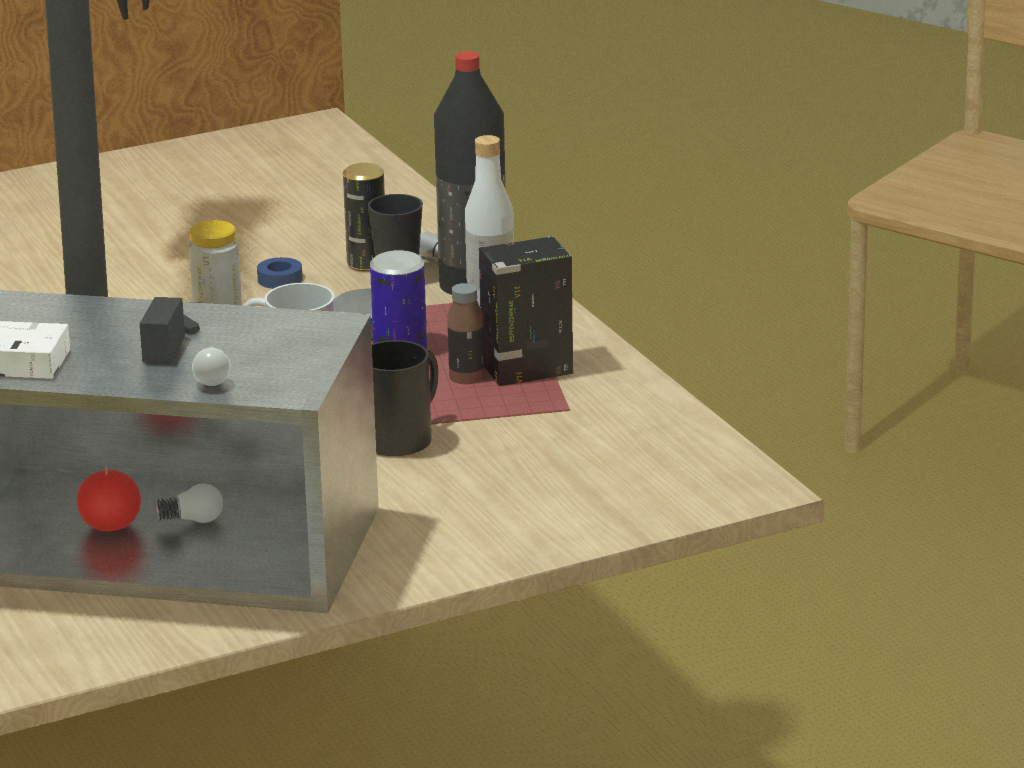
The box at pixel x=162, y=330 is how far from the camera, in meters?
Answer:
3.47
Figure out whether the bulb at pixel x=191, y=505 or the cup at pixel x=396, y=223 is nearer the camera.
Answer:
bulb
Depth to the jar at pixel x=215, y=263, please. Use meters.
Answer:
4.02
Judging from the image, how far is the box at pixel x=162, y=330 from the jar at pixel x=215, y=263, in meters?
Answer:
0.56
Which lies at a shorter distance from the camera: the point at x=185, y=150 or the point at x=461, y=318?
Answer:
point at x=461, y=318
